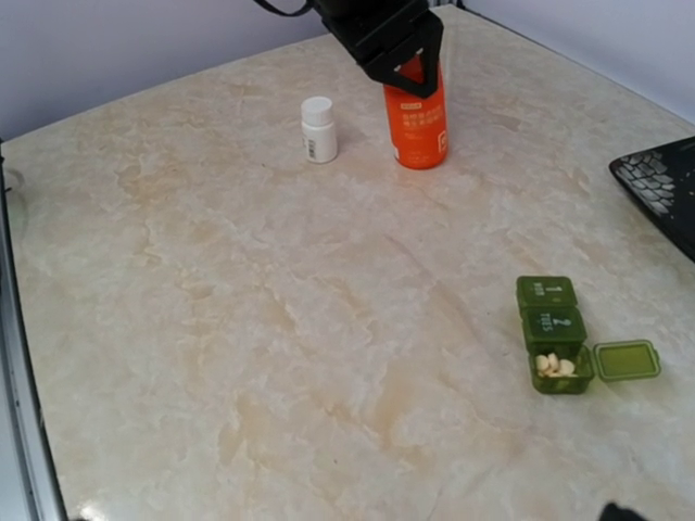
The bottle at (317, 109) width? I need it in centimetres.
I'd say 3.0 cm.
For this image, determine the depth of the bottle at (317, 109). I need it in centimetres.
Looks like 50.4 cm.
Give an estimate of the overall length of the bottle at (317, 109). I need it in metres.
Probably 0.064 m.
